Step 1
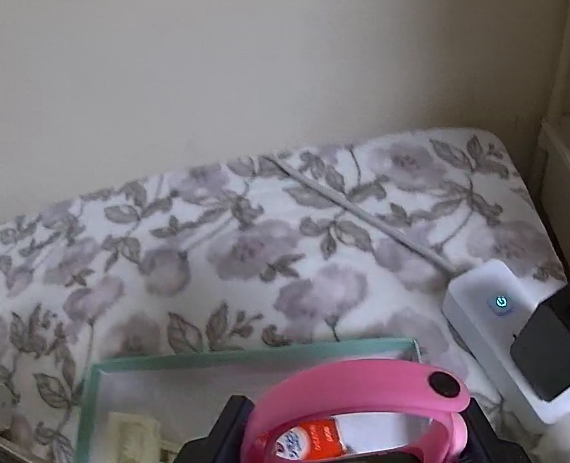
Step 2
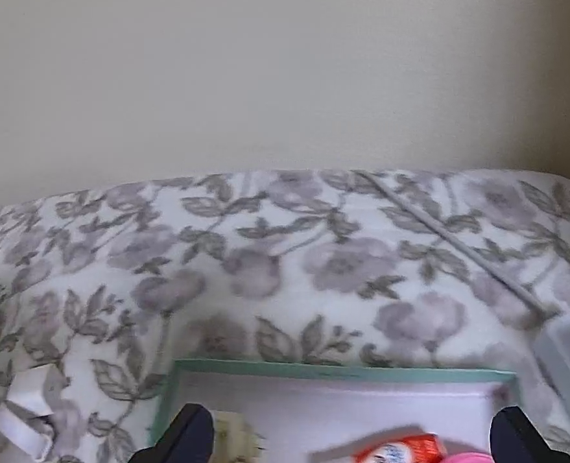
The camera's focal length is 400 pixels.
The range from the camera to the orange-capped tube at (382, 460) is 191 millimeters.
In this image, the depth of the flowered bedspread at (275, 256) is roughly 344 millimeters.
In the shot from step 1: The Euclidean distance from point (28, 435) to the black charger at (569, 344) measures 395 millimeters.
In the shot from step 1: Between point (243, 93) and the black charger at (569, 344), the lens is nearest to the black charger at (569, 344).
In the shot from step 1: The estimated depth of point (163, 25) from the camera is 342 millimeters.
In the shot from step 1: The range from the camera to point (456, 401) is 77 millimeters.
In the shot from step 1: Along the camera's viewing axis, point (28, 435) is 261 millimeters out.
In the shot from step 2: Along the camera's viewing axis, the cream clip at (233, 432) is 218 millimeters out.
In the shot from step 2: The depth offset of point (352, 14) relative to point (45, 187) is -189 millimeters.
